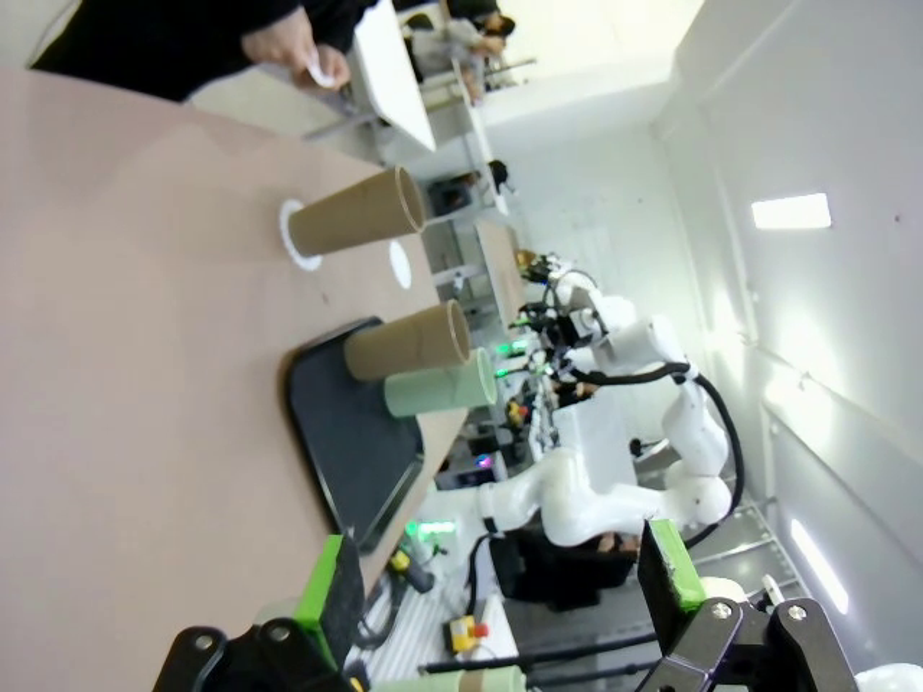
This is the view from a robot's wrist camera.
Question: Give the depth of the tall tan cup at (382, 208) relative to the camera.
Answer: 590 mm

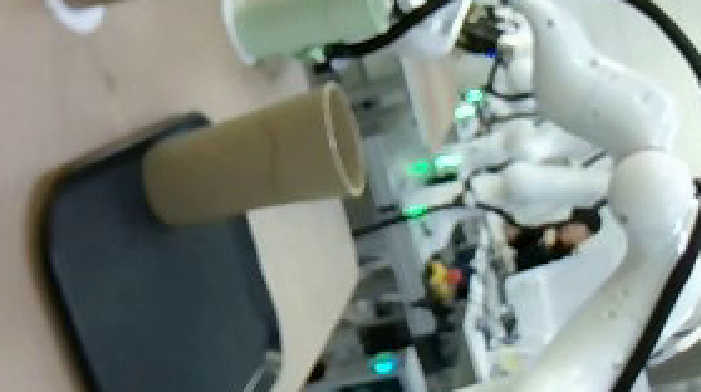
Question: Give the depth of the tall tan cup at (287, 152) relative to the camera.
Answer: 663 mm

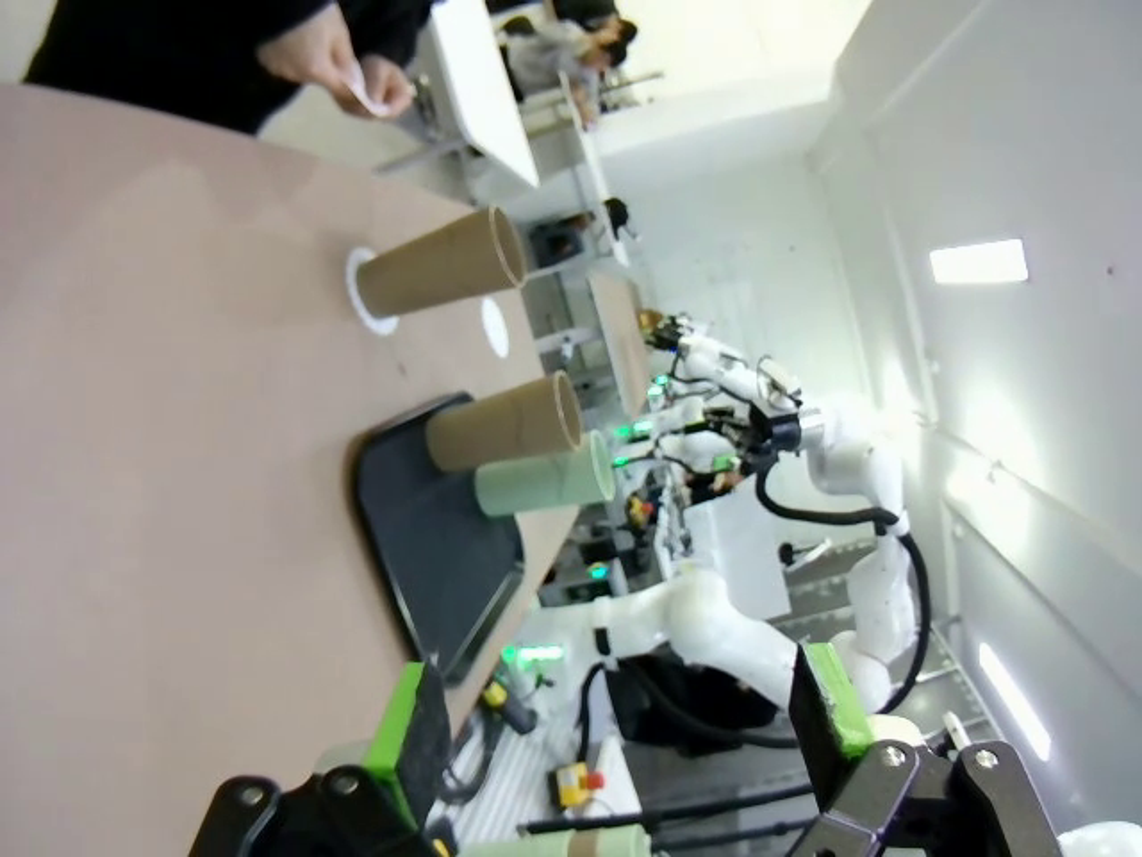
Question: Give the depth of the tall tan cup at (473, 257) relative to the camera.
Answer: 590 mm

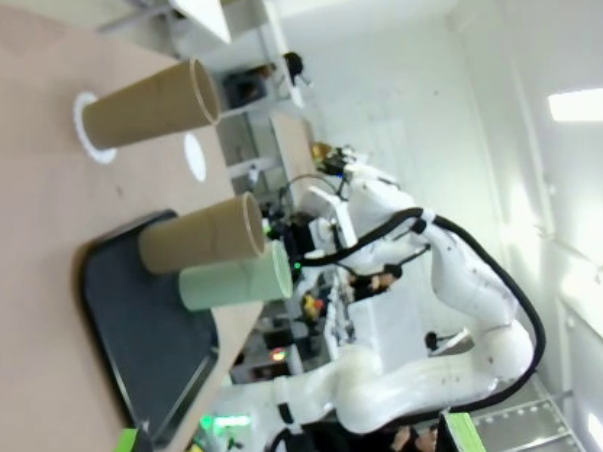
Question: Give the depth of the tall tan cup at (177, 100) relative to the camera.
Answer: 591 mm

